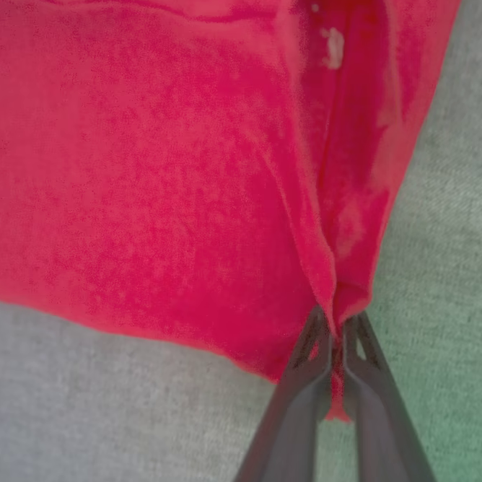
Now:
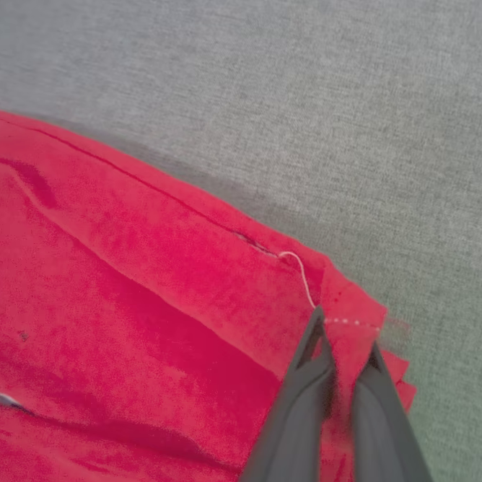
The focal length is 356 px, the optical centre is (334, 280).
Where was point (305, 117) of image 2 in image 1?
out of view
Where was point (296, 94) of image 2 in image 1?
out of view
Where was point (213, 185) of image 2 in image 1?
out of view
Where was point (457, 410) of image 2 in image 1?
out of view
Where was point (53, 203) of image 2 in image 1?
out of view
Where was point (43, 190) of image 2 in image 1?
out of view
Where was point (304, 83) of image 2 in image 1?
out of view
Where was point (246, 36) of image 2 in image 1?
out of view
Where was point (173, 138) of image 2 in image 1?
out of view
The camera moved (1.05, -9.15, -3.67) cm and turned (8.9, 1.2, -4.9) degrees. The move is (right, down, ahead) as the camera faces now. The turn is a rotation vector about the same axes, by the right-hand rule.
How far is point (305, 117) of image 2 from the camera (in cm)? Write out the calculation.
In image 1: out of view, so can't triangulate
Depth by eye ≈ 16.3 cm
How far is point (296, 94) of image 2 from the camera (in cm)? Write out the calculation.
In image 1: out of view, so can't triangulate
Depth by eye ≈ 16.5 cm
